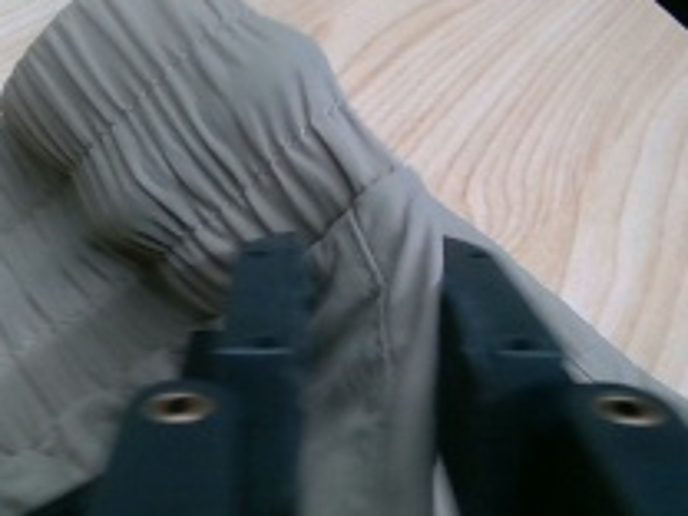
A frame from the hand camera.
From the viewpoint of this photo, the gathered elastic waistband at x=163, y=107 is thirteen centimetres away.
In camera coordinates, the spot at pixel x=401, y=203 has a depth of eleven centimetres.
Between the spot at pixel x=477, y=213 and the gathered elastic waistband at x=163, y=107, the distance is twelve centimetres.
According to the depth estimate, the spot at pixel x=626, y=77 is twenty-nine centimetres from the camera.
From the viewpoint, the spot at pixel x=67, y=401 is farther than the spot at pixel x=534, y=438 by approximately six centimetres.
